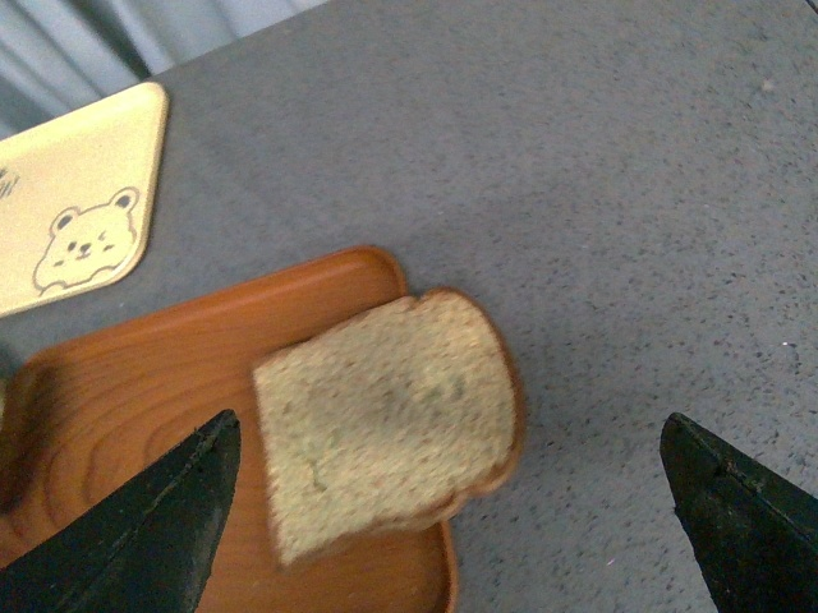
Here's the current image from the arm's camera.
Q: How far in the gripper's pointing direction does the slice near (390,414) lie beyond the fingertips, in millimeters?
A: 120 millimeters
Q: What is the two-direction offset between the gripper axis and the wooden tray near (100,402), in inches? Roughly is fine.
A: left: 9 inches, then down: 6 inches
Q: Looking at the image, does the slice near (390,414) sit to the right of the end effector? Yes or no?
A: no
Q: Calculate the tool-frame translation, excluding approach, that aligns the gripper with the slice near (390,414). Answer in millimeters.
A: left: 18 millimeters, then down: 103 millimeters
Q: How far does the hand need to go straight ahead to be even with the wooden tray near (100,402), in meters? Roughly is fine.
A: 0.19 meters
